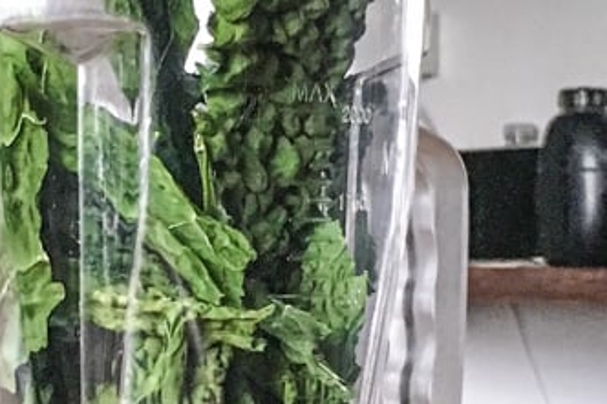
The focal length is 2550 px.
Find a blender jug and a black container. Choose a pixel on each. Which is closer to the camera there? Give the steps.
Blender jug: at (101, 386), depth ≈ 51.1 cm
Black container: at (501, 203), depth ≈ 158.8 cm
Compare the depths: 51.1 < 158.8
Closer to the camera: blender jug
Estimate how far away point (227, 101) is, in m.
0.503
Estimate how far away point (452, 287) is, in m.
0.599
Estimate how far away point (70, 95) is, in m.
0.504
